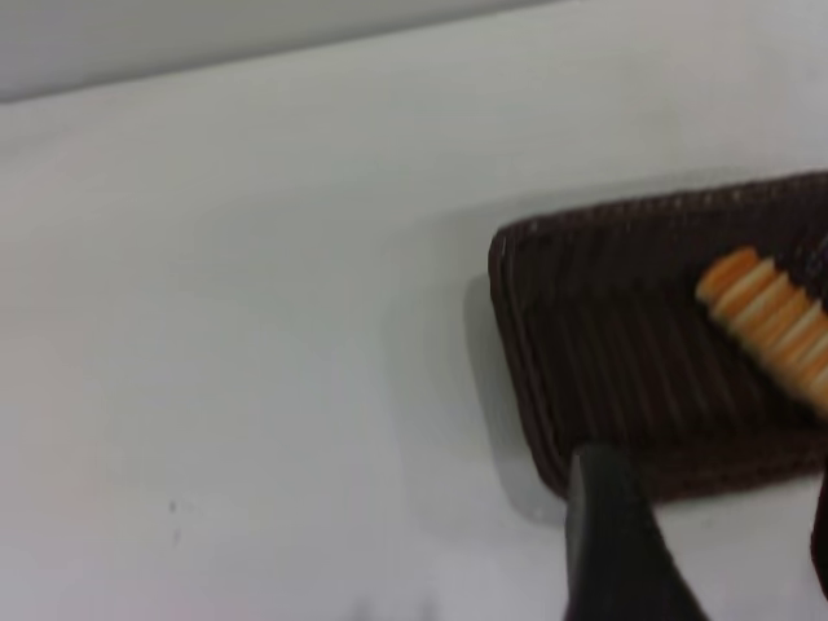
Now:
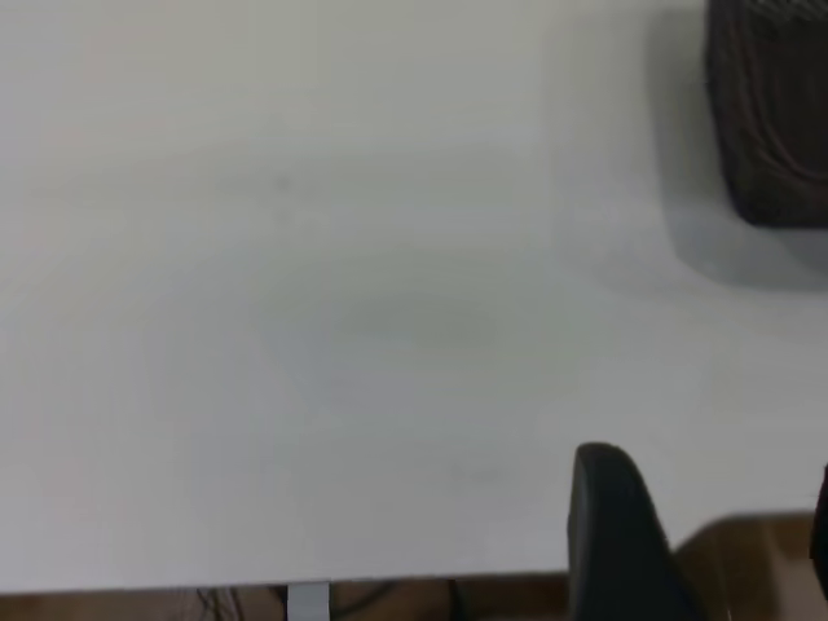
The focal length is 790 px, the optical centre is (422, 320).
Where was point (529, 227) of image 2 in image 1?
[384, 515]
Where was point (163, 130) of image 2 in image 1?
[45, 483]
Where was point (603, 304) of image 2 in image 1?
[455, 578]
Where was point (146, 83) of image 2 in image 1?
[21, 438]
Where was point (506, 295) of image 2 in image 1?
[374, 587]
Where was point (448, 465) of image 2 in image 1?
out of view
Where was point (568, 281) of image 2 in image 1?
[424, 562]
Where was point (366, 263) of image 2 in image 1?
[249, 580]
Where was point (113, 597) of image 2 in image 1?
out of view
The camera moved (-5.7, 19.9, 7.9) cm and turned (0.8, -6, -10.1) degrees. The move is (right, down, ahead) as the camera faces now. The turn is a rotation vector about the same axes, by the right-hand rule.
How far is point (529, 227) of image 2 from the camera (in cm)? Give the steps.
Same point in image 1: (384, 515)
Lens distortion: small
With the camera's turn undone = (384, 515) rotated by (-0.8, 6, 10.1) degrees = (432, 524)
Shift in y = 524 - 227 = 297 px
Pixels from centre = 524 - 320 = 204 px
Depth = (focal length * move down - pixels from centre * move ahead) / shift = (790 * 19.9 - 204 * 7.9) / 297 = (15721 - 1611.6) / 297 = 14109.4 / 297 = 47.5 cm
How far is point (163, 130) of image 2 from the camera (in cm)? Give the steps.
Same point in image 1: (45, 483)
Lens distortion: small
With the camera's turn undone = (45, 483) rotated by (-0.8, 6, 10.1) degrees = (119, 428)
Shift in y = 428 - 130 = 298 px
Pixels from centre = 428 - 320 = 108 px
Depth = (focal length * move down - pixels from centre * move ahead) / shift = (790 * 19.9 - 108 * 7.9) / 298 = (15721 - 853.2) / 298 = 14867.8 / 298 = 49.9 cm
